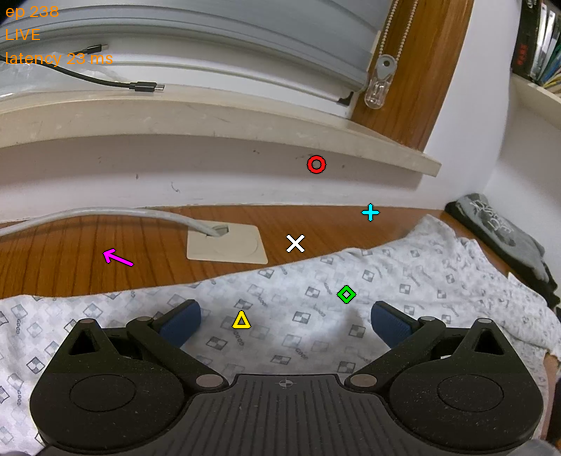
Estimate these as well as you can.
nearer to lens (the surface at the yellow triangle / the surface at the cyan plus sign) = surface at the yellow triangle
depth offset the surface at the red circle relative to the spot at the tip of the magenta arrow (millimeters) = 141
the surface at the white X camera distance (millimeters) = 258
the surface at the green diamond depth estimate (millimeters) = 196
